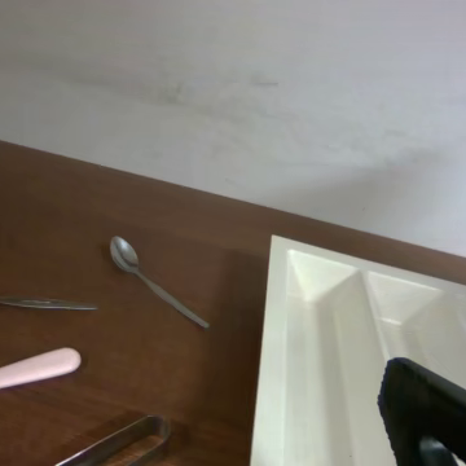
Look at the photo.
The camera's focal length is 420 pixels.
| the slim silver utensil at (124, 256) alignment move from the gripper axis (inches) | left: 2.4, down: 5.4 |
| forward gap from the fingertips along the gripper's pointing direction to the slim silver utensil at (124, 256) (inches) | 12.0 |
